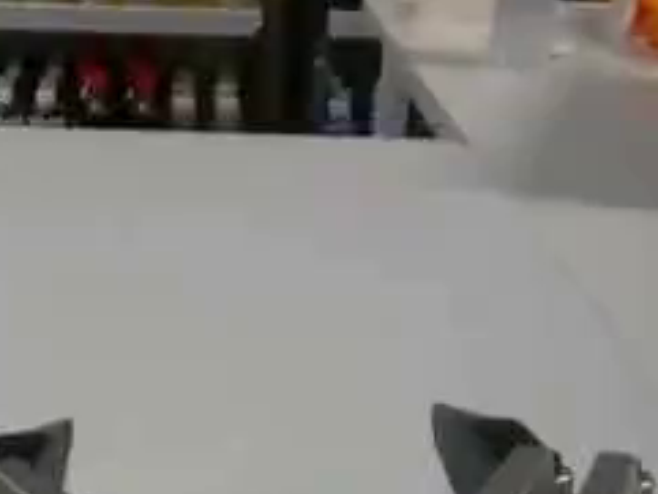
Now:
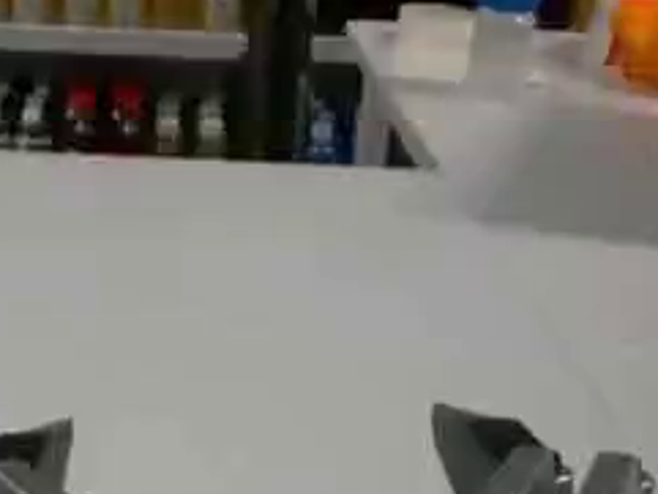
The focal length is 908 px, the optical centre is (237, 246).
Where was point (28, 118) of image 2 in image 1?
[42, 99]
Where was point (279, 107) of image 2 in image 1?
[297, 84]
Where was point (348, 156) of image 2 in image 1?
[366, 129]
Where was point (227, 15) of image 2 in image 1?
out of view
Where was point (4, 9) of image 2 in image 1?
out of view
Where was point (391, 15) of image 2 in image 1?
out of view
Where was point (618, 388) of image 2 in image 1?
out of view
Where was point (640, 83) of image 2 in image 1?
out of view
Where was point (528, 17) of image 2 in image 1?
out of view
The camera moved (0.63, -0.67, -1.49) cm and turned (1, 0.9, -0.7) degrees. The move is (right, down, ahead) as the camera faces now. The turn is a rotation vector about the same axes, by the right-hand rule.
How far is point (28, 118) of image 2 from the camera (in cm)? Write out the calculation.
Match in image 1: (42, 99)
Lens distortion: small
Without the rotation = (42, 99) rotated by (-1, -0.9, 0.7) degrees = (29, 112)
Parallax in y = 112 - 118 = -6 px, too small to triangulate
Depth ≈ 145.4 cm
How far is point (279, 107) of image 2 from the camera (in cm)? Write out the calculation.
Match in image 1: (297, 84)
Lens distortion: small
Without the rotation = (297, 84) rotated by (-1, -0.9, 0.7) degrees = (284, 101)
Parallax in y = 101 - 107 = -6 px, too small to triangulate
Depth ≈ 135.8 cm
